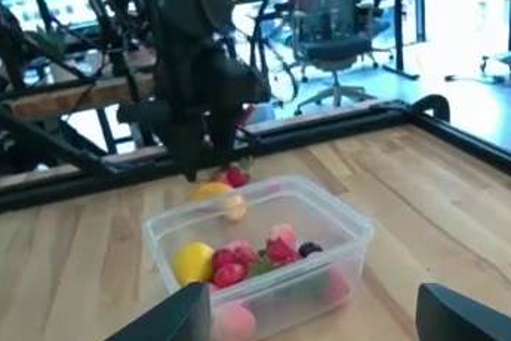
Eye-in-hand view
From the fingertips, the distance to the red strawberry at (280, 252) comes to 12.0 in.
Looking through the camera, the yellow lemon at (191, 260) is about 17.0 in away.
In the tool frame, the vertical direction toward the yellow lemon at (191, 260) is down.
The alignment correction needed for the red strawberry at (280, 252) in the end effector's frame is 0.5 in left and 4.4 in down.
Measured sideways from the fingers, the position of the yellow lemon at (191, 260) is 3.6 in left.
